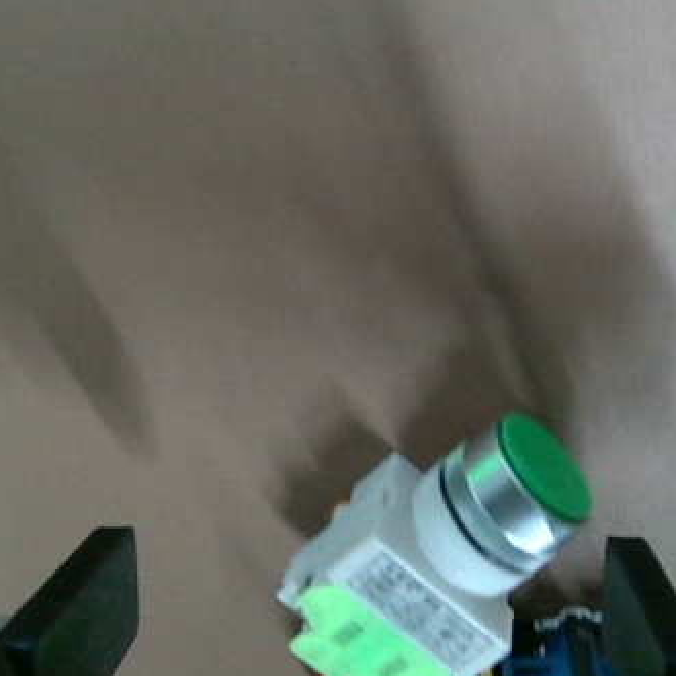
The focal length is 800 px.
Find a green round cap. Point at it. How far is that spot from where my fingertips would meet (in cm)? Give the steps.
Where the fingertips would meet: at (372, 583), depth ~ 16.4 cm
Green round cap: at (550, 474), depth ~ 14.9 cm
Forward = object depth - fingertip depth = 14.9 - 16.4 = -1.5 cm
Right of the fingertips ~ 3.4 cm
Down from the fingertips ~ -2.6 cm
Distance = sqrt(forward**2 + right**2 + down**2) = sqrt((-1.5)**2 + 3.4**2 + (-2.6)**2) = 4.5 cm
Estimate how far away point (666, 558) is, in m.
0.17
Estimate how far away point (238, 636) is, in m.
0.19
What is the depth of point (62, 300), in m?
0.17
